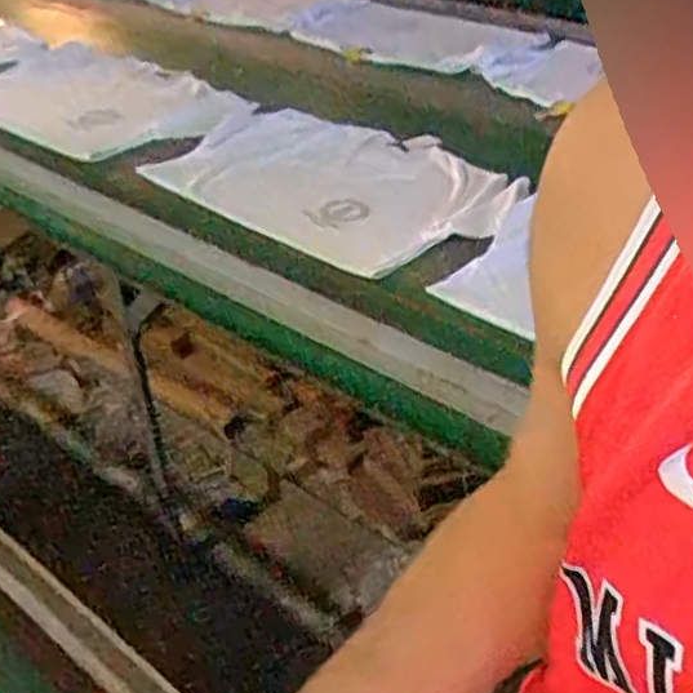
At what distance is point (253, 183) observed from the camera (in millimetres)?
1308

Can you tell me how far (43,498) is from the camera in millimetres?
2053

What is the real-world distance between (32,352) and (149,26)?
3.277 ft

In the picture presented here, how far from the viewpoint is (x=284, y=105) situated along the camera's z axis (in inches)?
64.12

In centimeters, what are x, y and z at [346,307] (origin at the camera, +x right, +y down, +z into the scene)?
(0.1, -4.8, 107.0)

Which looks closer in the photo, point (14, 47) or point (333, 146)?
point (333, 146)

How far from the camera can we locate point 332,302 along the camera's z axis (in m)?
1.076

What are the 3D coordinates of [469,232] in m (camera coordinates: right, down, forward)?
(0.175, -0.162, 1.214)

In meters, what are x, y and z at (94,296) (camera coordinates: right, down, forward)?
(-0.748, -0.150, 2.593)

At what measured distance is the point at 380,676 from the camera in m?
0.491

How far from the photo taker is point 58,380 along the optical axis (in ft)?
7.711

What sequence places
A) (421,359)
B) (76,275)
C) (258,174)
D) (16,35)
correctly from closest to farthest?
(421,359)
(258,174)
(16,35)
(76,275)

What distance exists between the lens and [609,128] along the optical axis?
335 millimetres

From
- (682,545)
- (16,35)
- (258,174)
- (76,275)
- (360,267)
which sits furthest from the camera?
(76,275)

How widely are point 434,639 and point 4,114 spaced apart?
1.392 metres

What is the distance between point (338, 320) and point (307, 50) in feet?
3.441

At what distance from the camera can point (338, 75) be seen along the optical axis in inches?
71.94

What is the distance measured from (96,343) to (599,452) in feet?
7.970

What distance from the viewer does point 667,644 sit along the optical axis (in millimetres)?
290

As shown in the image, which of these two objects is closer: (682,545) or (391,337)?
(682,545)

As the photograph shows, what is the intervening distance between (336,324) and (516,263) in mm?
263

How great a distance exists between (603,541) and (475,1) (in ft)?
7.953

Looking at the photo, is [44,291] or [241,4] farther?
[44,291]
